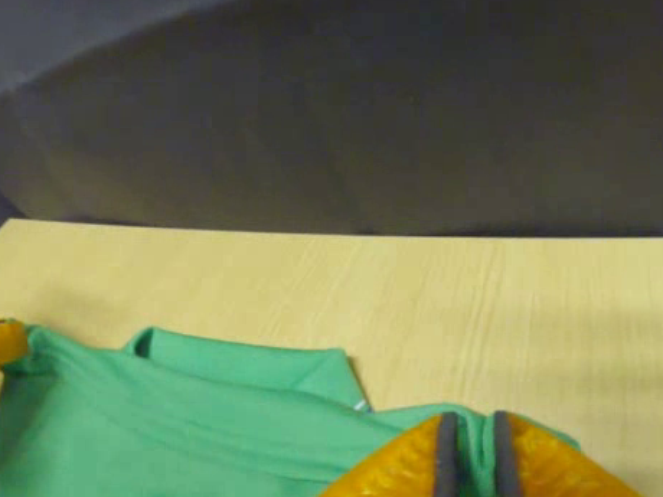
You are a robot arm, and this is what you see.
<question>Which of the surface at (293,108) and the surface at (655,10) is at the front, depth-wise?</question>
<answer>It's the surface at (655,10).</answer>
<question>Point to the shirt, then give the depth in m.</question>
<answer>(149,440), 0.21 m</answer>
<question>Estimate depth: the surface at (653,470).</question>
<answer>Its depth is about 0.13 m.</answer>
